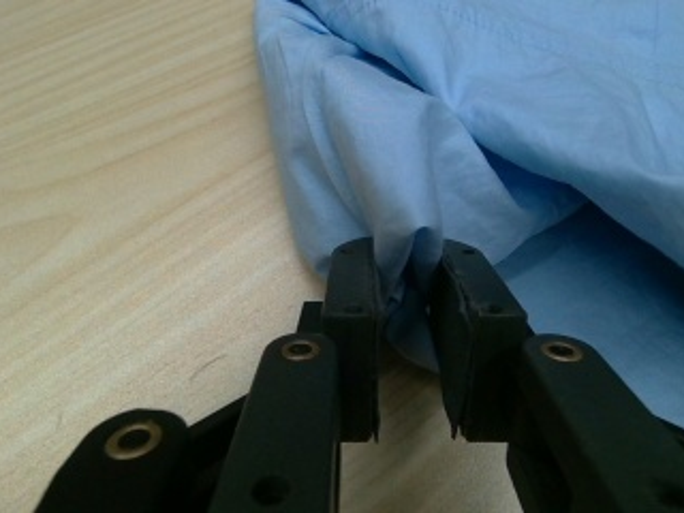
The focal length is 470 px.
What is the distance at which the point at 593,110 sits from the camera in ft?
0.467

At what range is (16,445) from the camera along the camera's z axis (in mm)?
102

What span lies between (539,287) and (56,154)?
0.471ft

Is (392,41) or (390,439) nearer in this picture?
(390,439)

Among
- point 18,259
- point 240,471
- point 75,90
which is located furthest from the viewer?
point 75,90

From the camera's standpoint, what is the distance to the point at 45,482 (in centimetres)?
9.9

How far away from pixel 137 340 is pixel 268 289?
3.3 cm

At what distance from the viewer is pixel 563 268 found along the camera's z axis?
10.9 centimetres

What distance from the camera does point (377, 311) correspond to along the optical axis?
0.250ft

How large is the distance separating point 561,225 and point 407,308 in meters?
0.051

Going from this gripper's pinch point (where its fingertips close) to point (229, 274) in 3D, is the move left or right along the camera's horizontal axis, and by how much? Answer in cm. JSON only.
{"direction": "left", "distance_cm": 4.4}

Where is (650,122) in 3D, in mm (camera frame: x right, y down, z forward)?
(100, -43, 145)

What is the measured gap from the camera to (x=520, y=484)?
0.070 meters

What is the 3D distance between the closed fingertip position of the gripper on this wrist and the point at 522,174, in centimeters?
4.6

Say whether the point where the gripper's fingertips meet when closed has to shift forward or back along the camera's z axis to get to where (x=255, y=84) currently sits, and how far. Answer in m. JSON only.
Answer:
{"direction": "forward", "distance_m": 0.048}

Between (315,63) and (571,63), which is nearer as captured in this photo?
(315,63)

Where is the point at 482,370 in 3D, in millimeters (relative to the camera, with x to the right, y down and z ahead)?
(22, 18, 73)

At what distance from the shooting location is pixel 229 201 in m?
0.135

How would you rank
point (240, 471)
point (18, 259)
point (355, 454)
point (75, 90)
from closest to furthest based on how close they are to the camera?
point (240, 471) < point (355, 454) < point (18, 259) < point (75, 90)

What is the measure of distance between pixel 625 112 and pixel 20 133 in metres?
0.193

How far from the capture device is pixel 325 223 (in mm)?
105

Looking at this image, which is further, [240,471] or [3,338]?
[3,338]

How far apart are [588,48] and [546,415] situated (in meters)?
0.158

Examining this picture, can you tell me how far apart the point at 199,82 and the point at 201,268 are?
0.074 meters

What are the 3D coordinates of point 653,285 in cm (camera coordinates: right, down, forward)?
(7.3, 0.7, 10.5)

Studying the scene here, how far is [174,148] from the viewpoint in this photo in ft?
0.477

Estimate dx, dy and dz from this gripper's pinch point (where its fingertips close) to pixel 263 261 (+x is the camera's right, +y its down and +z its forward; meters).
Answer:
(-0.036, -0.006, 0.012)
